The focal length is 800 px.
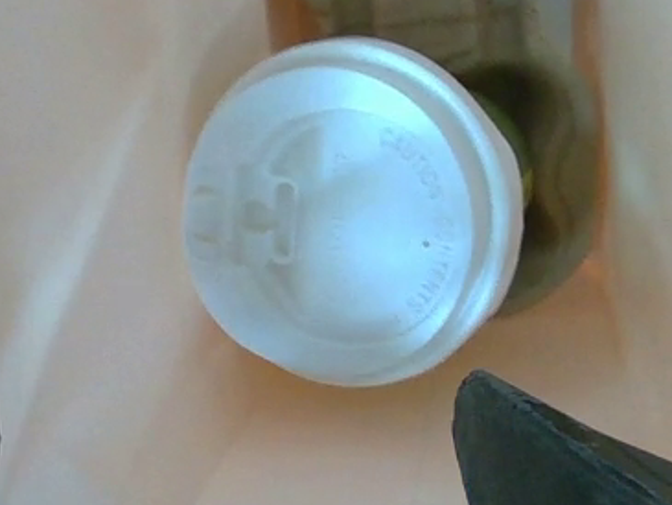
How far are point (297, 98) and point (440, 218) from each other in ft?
0.140

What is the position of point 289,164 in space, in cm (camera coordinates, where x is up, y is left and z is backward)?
(2.1, 1.2, -19.2)

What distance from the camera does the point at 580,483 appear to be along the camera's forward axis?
99 millimetres

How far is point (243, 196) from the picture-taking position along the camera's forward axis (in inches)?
7.67

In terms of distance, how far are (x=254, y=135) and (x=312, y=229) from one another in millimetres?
27

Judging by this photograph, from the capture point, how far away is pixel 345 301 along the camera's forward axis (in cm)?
19.8

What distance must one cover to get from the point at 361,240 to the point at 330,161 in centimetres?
2.0

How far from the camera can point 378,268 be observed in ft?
0.637

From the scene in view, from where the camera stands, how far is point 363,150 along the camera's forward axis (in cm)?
18.8

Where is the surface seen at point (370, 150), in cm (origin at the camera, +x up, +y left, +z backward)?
(2.3, -0.7, -18.7)

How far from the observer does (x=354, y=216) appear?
19.3 centimetres

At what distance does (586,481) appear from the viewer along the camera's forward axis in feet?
0.319

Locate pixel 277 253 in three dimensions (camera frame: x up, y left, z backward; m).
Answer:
(0.000, 0.015, -0.198)

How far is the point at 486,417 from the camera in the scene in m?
0.132

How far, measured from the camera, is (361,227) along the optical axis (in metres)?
0.193
